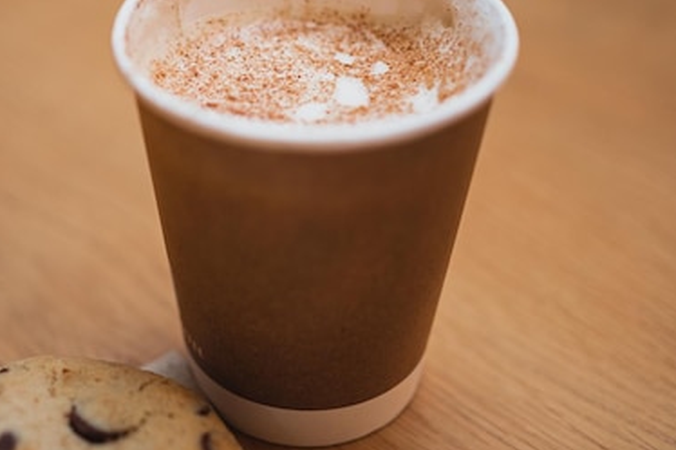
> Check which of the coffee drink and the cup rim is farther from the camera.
the coffee drink
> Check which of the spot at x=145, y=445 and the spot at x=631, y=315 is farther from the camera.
the spot at x=631, y=315
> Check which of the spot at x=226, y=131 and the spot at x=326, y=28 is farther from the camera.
the spot at x=326, y=28
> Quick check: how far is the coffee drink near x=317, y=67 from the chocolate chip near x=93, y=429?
0.09 m
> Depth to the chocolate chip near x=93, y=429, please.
0.30 m
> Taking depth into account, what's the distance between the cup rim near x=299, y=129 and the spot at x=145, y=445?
0.07 m
